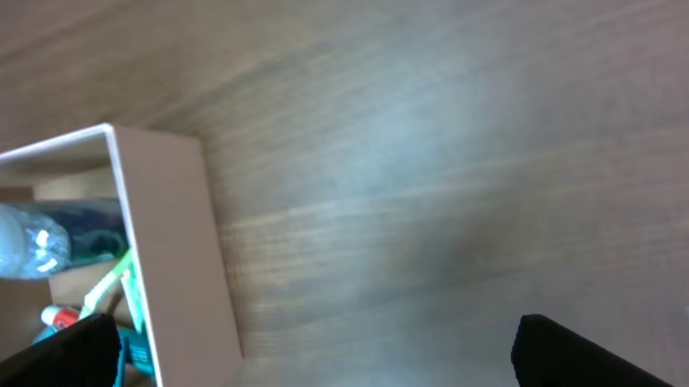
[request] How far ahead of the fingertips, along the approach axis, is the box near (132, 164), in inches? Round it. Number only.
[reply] 7
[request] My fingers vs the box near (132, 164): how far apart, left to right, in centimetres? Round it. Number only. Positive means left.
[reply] 11
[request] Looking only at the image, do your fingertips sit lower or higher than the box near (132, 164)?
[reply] lower
